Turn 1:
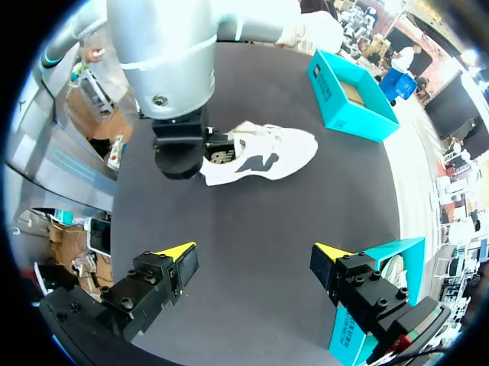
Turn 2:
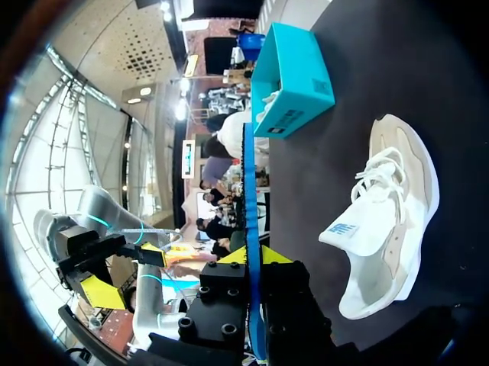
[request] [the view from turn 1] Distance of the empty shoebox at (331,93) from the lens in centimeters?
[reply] 42.0 cm or so.
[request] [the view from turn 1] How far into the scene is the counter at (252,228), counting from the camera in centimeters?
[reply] The depth is 36.5 cm.
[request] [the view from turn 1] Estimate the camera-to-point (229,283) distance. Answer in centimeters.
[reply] 32.2 cm.
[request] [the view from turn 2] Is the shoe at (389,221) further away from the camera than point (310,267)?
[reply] no
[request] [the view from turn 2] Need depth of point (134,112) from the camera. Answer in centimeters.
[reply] That's 462.8 cm.
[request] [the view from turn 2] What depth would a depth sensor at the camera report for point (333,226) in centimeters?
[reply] Maybe 14.2 cm.
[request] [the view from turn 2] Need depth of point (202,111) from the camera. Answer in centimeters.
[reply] Somewhere near 563.3 cm.
